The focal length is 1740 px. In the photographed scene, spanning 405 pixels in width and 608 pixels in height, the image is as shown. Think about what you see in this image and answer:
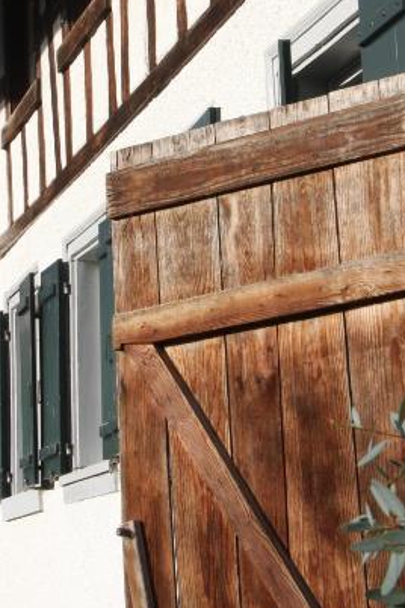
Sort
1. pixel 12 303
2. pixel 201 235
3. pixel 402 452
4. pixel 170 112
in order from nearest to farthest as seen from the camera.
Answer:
pixel 402 452 → pixel 201 235 → pixel 170 112 → pixel 12 303

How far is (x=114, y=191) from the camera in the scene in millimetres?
4664

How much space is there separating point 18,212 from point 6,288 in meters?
0.48

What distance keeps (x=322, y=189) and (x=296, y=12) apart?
1810 mm

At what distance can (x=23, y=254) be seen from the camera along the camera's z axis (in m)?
9.98

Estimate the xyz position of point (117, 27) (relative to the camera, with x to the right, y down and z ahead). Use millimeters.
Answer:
(-396, -1281, 8012)

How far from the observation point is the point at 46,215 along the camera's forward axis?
9.45 m

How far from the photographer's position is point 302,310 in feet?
13.5

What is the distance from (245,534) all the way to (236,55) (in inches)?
104

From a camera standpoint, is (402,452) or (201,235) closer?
(402,452)

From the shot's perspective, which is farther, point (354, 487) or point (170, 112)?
point (170, 112)

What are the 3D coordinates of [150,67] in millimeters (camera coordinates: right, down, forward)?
(-226, -1029, 7523)

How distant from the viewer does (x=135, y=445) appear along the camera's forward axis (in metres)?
4.57

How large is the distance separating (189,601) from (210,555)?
0.45 feet

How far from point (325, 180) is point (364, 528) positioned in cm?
145

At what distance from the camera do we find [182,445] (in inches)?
174

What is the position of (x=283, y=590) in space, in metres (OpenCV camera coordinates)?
(0.19, 0.67, 4.10)

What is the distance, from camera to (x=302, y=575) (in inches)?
161

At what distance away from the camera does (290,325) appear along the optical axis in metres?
4.18

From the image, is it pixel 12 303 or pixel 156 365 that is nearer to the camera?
pixel 156 365

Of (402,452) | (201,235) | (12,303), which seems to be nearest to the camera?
(402,452)

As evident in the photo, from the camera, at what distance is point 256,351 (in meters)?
4.27

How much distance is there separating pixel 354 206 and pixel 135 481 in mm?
1003
